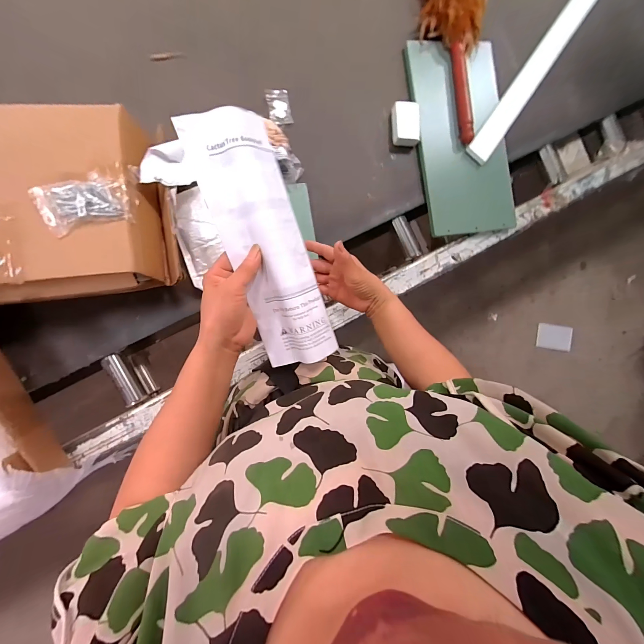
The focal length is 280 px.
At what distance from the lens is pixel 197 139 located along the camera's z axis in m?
0.281

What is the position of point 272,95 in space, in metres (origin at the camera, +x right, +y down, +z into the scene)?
(-0.091, -0.416, 0.523)

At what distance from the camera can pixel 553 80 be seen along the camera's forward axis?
638mm

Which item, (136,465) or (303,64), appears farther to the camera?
(303,64)

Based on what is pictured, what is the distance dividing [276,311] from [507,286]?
55.98 inches

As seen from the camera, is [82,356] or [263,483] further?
[82,356]

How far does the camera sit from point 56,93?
48.6 cm

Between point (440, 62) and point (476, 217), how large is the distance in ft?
1.062

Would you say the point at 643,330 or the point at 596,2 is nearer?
the point at 596,2

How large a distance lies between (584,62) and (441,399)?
34.31 inches

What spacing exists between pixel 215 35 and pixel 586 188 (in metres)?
0.829

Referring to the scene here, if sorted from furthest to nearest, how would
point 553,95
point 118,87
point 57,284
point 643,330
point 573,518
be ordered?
point 643,330 > point 553,95 > point 118,87 > point 57,284 > point 573,518

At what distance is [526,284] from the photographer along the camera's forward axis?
1397 mm

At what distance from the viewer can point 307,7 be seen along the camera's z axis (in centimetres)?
53.9

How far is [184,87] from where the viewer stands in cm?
54.5

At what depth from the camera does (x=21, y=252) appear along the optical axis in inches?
14.54

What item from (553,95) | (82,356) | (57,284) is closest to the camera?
(57,284)

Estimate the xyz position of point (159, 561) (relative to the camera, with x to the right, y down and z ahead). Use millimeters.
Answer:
(-117, 172, 204)

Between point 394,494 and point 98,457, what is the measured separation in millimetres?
514

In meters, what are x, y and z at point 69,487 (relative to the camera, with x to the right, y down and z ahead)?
(-0.358, 0.235, 0.403)

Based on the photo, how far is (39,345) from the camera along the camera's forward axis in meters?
0.459

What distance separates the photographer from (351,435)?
236 millimetres

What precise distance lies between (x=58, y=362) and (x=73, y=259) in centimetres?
19.3
